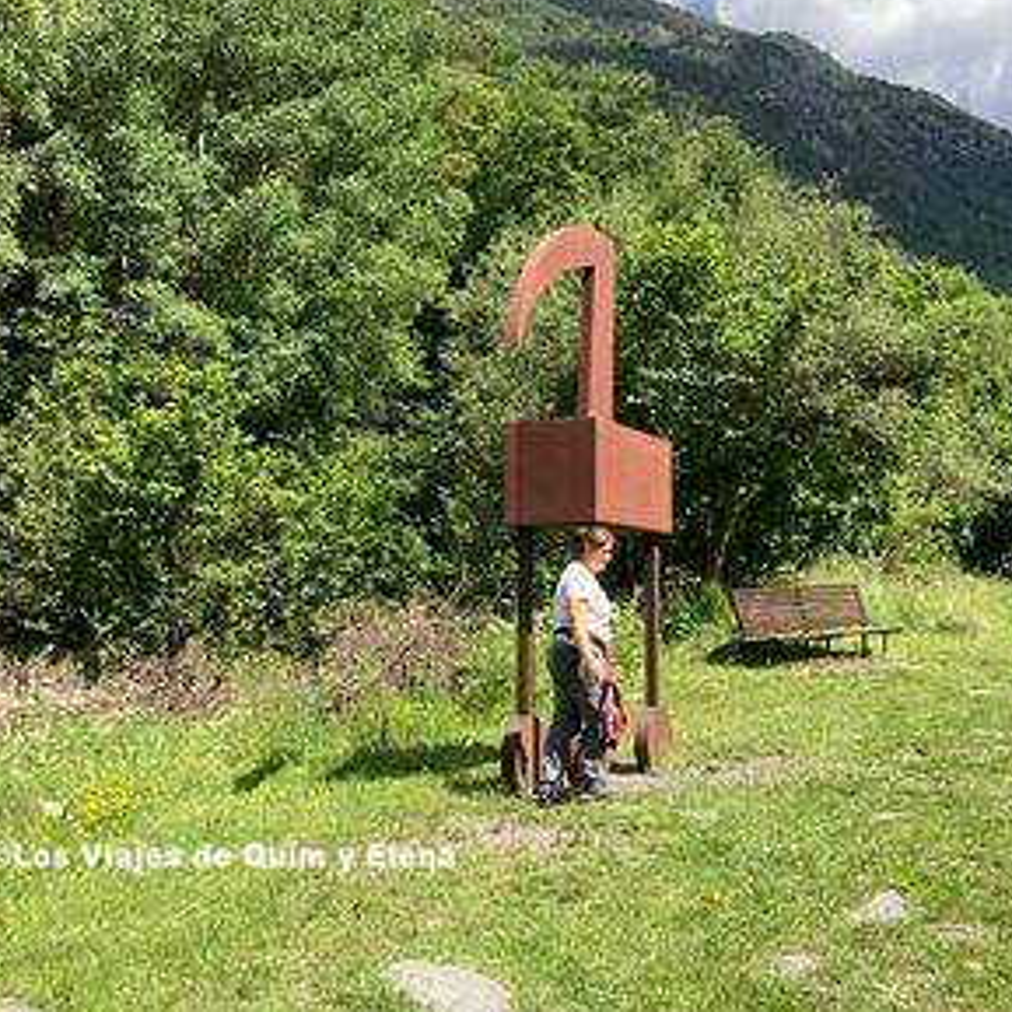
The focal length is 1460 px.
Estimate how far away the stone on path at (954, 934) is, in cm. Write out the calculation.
Edge pixels: (933, 933), (983, 933)
Real size ≈ 22.5 cm
Apparent size = 983 - 933 = 50 px
Distance = focal length * real size / apparent size = 1460 * 22.5 / 50 = 657.0 cm
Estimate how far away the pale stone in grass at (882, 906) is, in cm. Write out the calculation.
Edge pixels: (850, 914), (908, 906)
Real size ≈ 27.7 cm
Apparent size = sqrt((908 - 850)^2 + (914 - 906)^2) = 59 px
Distance = focal length * real size / apparent size = 1460 * 27.7 / 59 = 685.5 cm
